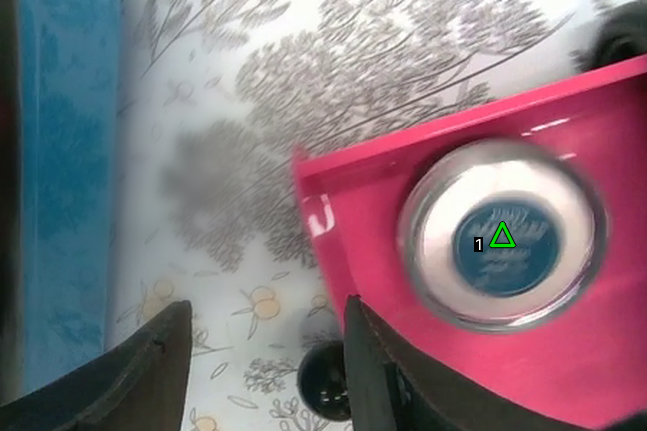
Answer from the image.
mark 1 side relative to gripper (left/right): Right.
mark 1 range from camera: 7.1 inches.
